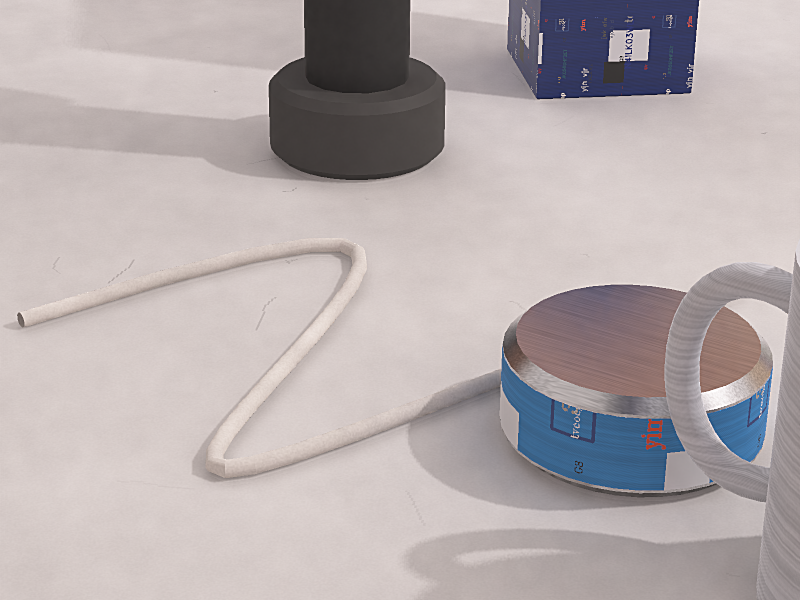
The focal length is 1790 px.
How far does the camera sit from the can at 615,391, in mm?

Roughly 533 millimetres from the viewpoint.

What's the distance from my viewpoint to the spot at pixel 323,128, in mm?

Roughly 758 millimetres from the viewpoint.

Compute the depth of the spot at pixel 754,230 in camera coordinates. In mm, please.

About 726 millimetres from the camera.

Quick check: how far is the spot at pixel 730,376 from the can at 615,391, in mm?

Around 37 millimetres, point to point.

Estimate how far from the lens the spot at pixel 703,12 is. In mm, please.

Around 992 millimetres.

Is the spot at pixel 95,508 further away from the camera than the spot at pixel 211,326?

Nope

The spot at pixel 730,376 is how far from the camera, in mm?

Approximately 542 millimetres.

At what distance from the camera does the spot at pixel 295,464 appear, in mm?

Approximately 561 millimetres.

